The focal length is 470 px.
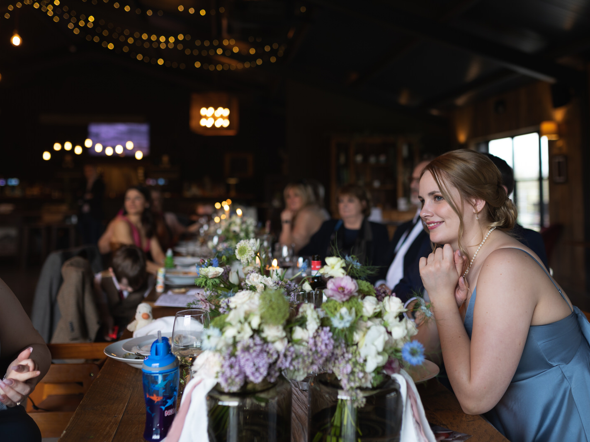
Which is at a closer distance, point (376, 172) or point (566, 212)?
point (566, 212)

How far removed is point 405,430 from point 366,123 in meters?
9.53

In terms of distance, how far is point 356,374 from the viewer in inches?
31.3

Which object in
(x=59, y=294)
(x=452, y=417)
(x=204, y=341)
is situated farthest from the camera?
(x=59, y=294)

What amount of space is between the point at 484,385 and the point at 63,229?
1028 cm

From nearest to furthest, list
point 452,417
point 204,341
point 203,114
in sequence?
point 204,341
point 452,417
point 203,114

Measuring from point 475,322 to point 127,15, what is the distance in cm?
1028

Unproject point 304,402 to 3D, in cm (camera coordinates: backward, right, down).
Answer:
(-115, 2, 44)

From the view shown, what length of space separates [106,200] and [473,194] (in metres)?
12.4

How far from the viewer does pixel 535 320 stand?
1209 millimetres

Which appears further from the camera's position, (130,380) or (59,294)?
(59,294)

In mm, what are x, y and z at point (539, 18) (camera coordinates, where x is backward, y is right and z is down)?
(-5595, 2902, -2414)

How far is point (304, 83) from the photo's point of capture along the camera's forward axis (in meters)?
10.0

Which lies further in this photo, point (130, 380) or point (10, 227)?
point (10, 227)

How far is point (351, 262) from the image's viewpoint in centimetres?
107

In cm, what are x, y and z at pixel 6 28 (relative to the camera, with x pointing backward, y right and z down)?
(-976, -591, -395)

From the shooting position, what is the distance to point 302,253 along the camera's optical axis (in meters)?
4.42

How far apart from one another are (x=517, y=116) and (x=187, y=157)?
10209 mm

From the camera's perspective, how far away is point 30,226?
9162mm

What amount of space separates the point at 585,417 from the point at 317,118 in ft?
30.4

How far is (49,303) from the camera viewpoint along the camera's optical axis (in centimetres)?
260

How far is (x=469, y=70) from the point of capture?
7.49 metres

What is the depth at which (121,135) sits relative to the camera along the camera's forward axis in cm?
1478
